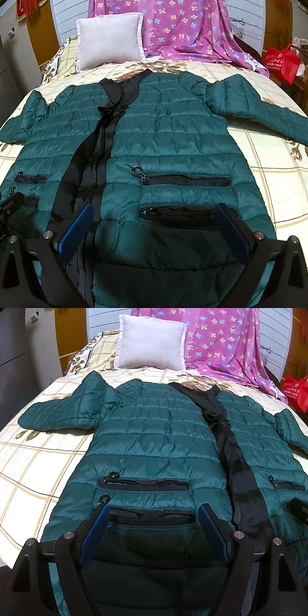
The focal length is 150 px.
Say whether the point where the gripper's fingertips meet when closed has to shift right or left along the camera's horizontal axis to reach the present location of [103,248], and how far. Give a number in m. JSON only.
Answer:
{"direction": "left", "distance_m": 0.049}

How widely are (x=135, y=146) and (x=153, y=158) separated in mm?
34

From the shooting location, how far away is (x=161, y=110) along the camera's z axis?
273 millimetres

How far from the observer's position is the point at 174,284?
0.296 ft

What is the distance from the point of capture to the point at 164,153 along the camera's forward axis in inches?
7.70

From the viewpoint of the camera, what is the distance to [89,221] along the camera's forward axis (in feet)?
0.32

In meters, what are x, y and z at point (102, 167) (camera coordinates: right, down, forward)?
(-0.069, 0.018, 0.186)

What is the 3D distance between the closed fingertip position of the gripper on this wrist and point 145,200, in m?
0.03

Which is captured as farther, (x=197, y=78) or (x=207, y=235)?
(x=197, y=78)

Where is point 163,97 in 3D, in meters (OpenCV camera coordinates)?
(0.021, -0.126, 0.307)

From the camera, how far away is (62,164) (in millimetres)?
192

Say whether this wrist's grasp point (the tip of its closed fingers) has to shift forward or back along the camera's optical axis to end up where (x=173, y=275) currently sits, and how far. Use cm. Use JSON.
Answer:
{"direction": "back", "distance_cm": 3.1}

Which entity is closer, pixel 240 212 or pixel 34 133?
pixel 240 212

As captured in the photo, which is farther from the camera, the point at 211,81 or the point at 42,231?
the point at 211,81

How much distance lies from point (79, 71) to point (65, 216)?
86.6 cm

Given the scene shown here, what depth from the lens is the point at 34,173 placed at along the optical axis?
19.0 centimetres

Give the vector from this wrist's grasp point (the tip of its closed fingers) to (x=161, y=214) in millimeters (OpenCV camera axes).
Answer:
(8, 19, 15)

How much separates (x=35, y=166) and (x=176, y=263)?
27.0cm

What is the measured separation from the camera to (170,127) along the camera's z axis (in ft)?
0.76

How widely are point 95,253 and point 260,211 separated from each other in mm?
193

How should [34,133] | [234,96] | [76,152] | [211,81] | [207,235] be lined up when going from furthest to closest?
[211,81] → [34,133] → [234,96] → [76,152] → [207,235]

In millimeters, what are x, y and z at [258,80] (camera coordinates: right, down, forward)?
(494, -359, 488)

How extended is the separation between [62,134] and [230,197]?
0.991 feet

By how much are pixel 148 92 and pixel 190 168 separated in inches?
9.31

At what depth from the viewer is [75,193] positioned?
0.16 metres

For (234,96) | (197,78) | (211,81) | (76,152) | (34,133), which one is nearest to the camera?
(76,152)

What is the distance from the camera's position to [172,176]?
17.3cm
